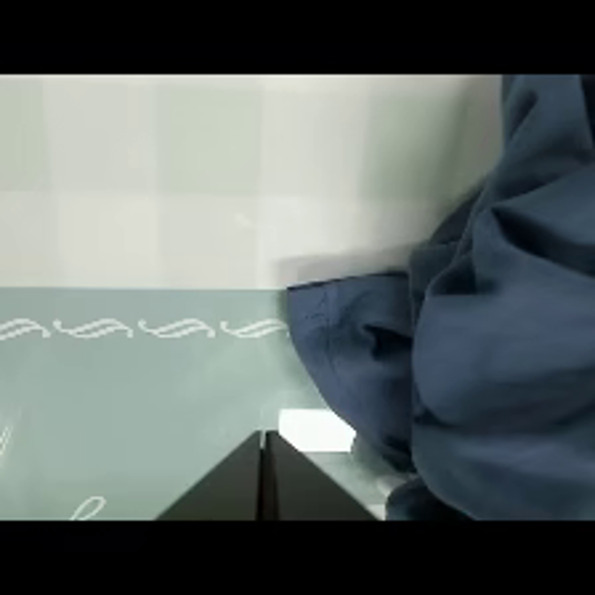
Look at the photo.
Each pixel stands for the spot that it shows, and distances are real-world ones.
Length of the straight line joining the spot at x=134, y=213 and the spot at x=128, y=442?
4.8 in.
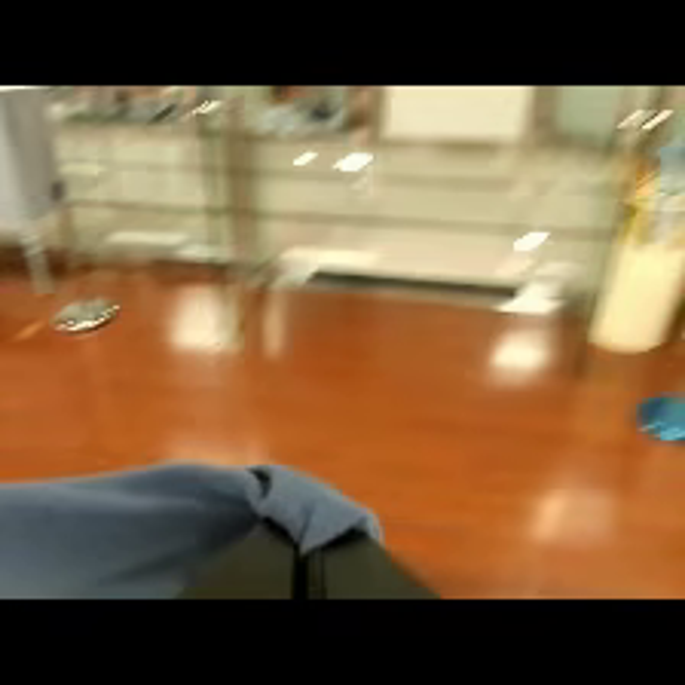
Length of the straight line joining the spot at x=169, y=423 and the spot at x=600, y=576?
23.5 in.
